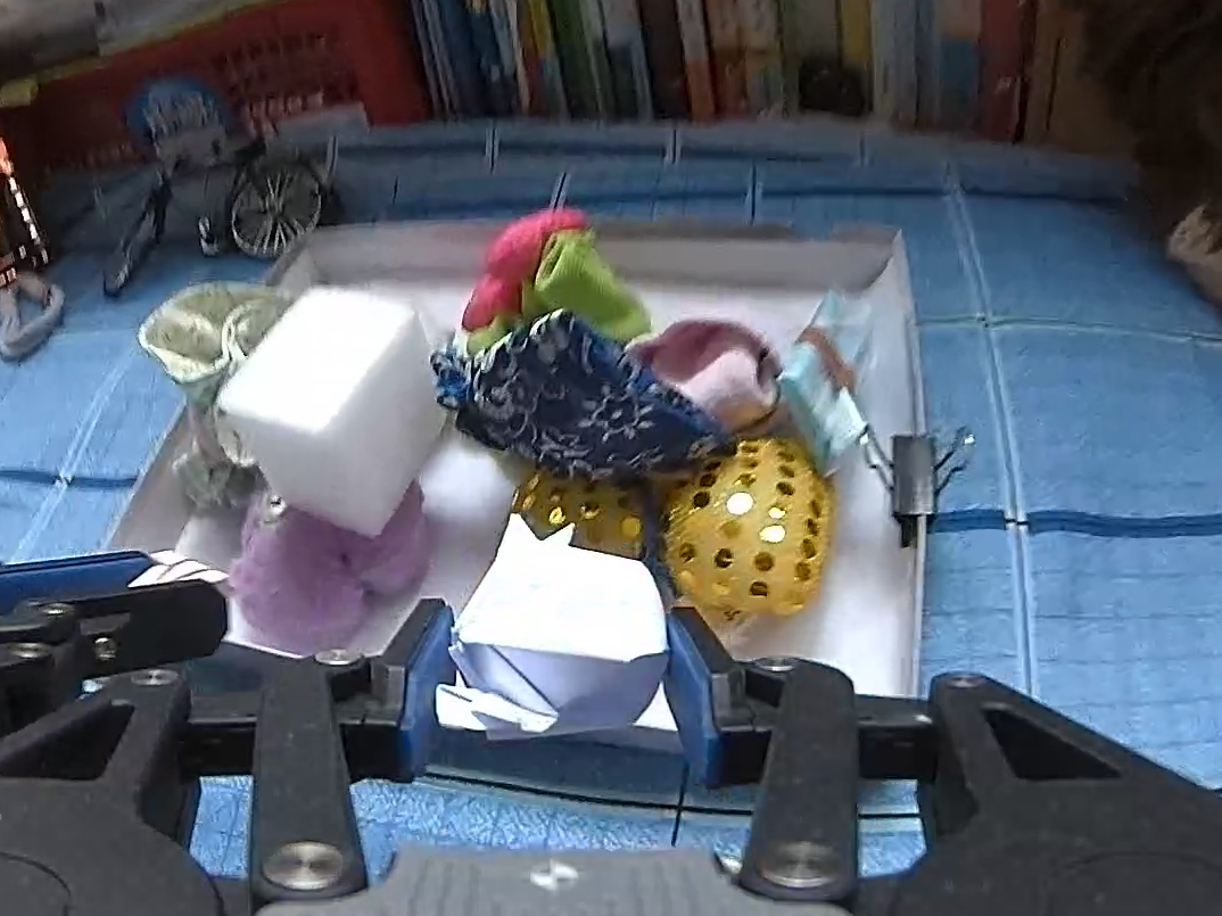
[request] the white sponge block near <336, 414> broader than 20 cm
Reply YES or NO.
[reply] NO.
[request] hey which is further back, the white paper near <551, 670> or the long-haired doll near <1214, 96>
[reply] long-haired doll
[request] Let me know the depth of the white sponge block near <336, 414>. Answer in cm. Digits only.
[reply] 25.3
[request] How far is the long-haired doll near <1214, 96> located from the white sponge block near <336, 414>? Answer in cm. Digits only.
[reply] 40.8
